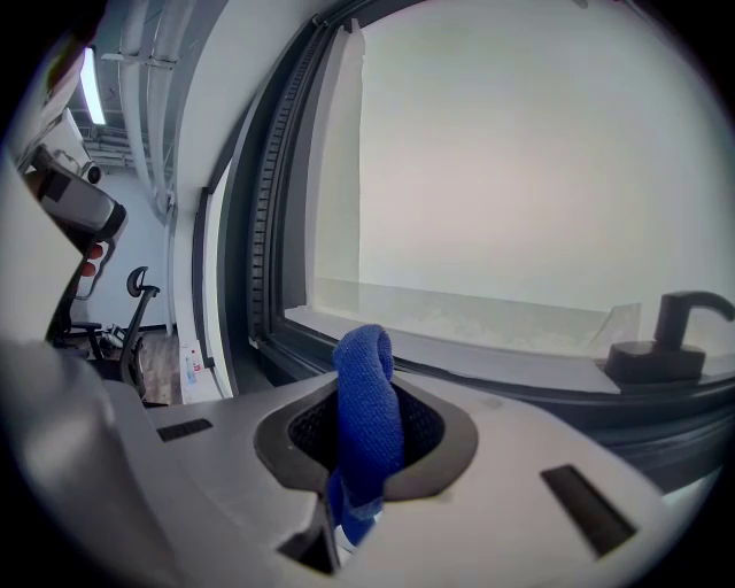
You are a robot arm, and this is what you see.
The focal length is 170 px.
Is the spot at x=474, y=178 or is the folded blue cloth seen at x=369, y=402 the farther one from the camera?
spot at x=474, y=178
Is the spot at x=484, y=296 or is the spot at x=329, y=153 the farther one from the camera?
spot at x=329, y=153
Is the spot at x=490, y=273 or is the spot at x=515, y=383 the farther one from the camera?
spot at x=490, y=273
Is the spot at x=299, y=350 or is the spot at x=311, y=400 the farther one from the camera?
spot at x=299, y=350
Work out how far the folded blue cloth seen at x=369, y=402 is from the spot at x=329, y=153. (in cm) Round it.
31
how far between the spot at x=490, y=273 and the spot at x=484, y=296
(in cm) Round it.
2
